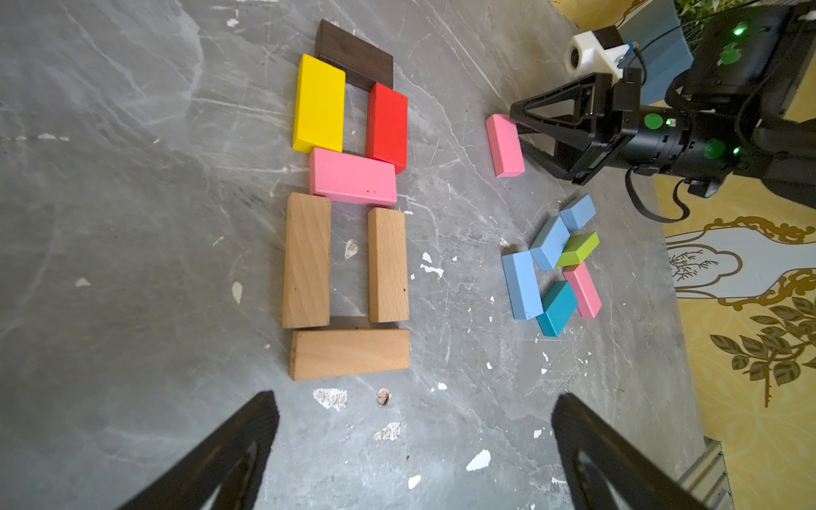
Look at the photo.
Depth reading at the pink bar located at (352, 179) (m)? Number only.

0.19

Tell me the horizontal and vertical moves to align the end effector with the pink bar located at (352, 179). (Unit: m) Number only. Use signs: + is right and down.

[-0.04, -0.04]

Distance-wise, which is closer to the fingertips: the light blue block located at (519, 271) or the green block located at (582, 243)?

light blue block

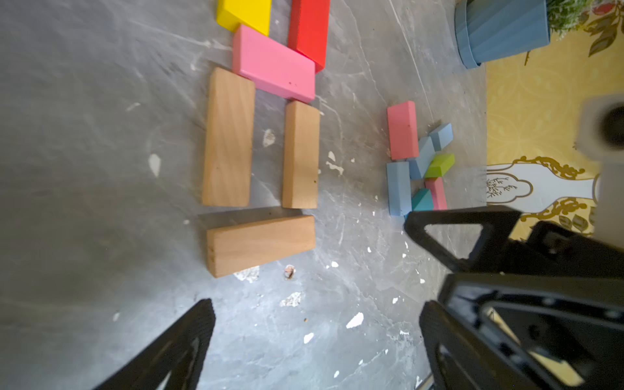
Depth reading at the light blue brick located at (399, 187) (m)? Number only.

0.26

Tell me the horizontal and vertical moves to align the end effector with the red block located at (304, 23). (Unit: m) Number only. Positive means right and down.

[-0.01, -0.12]

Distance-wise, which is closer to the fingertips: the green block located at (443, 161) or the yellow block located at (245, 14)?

yellow block

